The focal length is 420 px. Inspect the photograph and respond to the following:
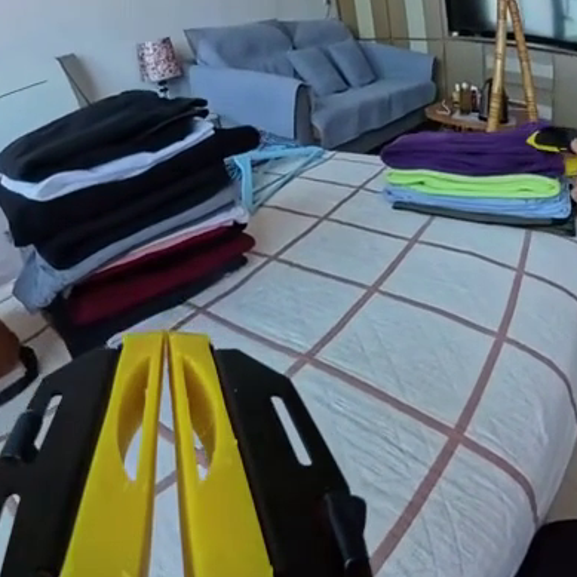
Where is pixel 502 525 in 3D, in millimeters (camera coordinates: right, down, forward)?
(248, 234, 385)

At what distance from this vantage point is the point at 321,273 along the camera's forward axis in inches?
31.52

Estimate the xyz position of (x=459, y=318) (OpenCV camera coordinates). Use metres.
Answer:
(0.279, 0.041, 0.668)

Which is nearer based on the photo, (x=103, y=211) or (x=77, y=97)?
(x=103, y=211)

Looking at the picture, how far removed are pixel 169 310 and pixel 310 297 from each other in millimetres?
251

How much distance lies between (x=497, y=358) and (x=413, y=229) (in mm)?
414

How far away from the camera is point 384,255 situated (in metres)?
0.847

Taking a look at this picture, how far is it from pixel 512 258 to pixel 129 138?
2.435 ft

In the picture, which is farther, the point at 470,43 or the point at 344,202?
the point at 470,43

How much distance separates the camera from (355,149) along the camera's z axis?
9.588 feet

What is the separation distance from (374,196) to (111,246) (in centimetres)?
74.2

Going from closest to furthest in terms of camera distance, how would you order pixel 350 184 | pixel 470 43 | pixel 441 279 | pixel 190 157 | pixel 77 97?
pixel 190 157 < pixel 441 279 < pixel 350 184 < pixel 77 97 < pixel 470 43

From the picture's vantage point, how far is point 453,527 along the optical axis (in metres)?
0.385

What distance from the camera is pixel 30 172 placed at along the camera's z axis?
18.86 inches

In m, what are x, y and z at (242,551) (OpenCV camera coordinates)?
(-0.005, 0.045, 0.063)

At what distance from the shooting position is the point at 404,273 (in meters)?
0.786

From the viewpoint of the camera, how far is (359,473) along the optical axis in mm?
442

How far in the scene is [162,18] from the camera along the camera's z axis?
263.4 cm

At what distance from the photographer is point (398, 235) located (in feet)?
3.009

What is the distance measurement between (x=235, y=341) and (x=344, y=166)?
0.867m

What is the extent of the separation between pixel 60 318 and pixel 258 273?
38.7cm

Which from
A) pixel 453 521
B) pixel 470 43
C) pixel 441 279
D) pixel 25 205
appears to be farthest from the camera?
pixel 470 43

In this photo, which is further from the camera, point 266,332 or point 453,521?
point 266,332
